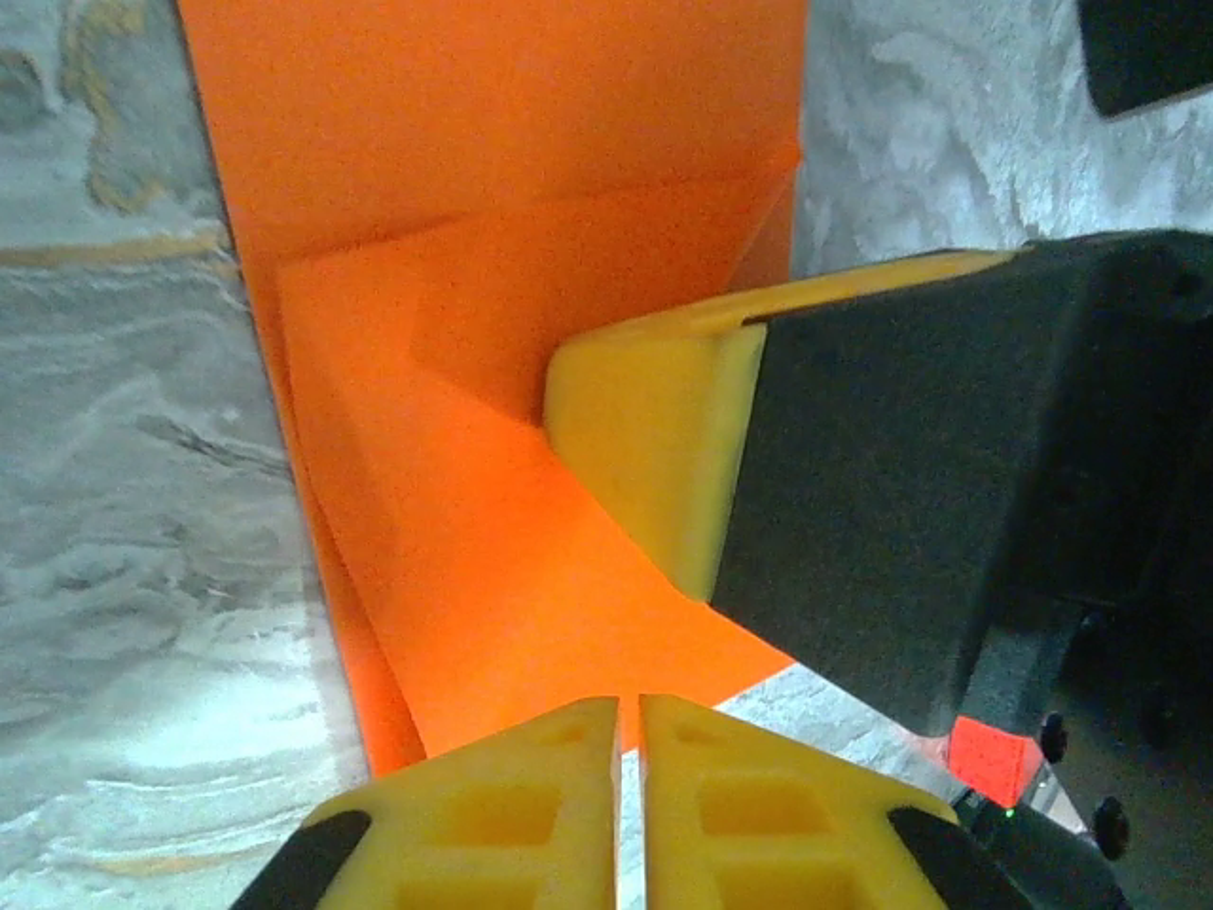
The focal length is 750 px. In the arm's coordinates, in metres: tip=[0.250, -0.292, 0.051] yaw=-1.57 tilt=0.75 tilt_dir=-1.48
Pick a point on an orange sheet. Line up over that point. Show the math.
Orange sheet: pixel (575, 162)
Spot straight below the gripper: (469, 615)
Error right in the image ≈ 0.022 m
Error up in the image ≈ 0.067 m
Image right, in the arm's axes = (cos(yaw), sin(yaw)) = (cos(-1.57), sin(-1.57)) = (0.001, -1.000)
Image up, in the arm's axes = (-sin(yaw), cos(yaw)) = (1.000, 0.001)
Move = error right * image right + error up * image up = 0.022 * (0.001, -1.000) + 0.067 * (1.000, 0.001) = (0.067, -0.022) m
New position = tip + move = (0.250, -0.292) + (0.067, -0.022) = (0.317, -0.314) m
Distance to move = sqrt(0.067^2 + (-0.022)^2) = 0.071 m
Lined up to begin with (within 0.02 m)? 0.071 >= 0.02, so no
